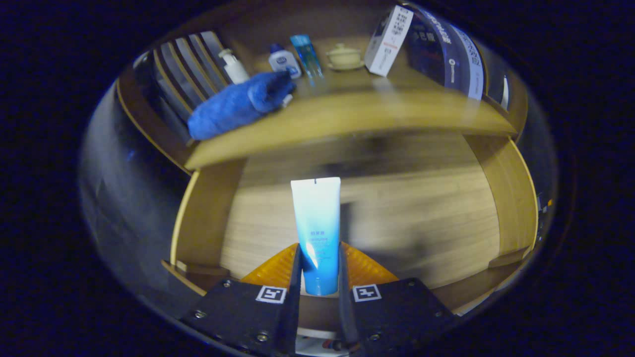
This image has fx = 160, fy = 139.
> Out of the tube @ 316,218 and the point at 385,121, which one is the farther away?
The point at 385,121.
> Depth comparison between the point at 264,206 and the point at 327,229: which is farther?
The point at 264,206.
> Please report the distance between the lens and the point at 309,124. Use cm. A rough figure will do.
About 18 cm.
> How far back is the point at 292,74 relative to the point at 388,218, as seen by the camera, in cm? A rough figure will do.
About 7 cm.
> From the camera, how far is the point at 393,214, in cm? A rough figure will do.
About 22 cm.
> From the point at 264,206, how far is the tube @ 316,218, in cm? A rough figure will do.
About 17 cm.
